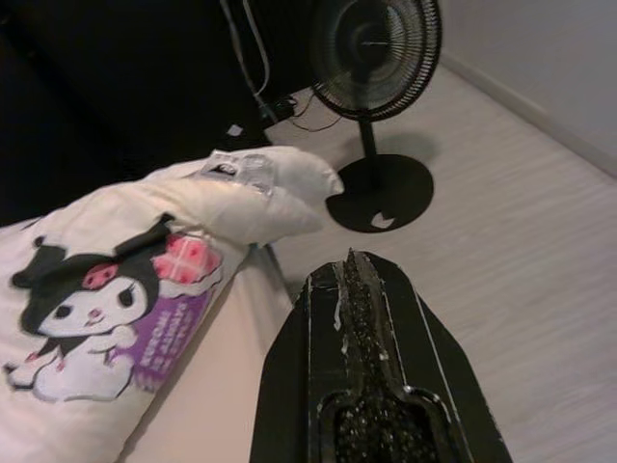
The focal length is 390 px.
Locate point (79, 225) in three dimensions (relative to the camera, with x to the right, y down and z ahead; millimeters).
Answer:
(-288, -10, 486)

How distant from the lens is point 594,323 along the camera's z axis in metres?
0.836

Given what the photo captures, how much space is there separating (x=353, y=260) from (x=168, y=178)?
506mm

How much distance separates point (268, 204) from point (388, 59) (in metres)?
0.545

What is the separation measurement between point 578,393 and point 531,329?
0.464 ft

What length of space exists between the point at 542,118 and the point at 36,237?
1.273m

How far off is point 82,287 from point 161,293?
3.54 inches

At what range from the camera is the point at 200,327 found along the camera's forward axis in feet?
1.665

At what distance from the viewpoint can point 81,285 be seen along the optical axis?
44.9cm

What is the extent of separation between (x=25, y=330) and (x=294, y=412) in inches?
18.96

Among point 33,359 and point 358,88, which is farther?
point 358,88

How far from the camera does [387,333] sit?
70 mm

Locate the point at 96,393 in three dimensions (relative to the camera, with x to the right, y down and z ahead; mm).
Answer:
(-213, 158, 388)

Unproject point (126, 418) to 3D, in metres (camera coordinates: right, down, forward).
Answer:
(-0.192, 0.191, 0.406)

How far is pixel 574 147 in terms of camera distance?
3.571ft

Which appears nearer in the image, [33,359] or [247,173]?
[33,359]

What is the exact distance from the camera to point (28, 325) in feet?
1.402

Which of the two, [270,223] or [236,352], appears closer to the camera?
[236,352]

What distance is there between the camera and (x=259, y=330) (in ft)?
1.694

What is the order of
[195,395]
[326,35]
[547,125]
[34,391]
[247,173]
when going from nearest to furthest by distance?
[34,391]
[195,395]
[247,173]
[326,35]
[547,125]

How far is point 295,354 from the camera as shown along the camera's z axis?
0.229 feet

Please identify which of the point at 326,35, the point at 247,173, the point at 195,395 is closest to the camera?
the point at 195,395

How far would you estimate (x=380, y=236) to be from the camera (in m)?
1.115
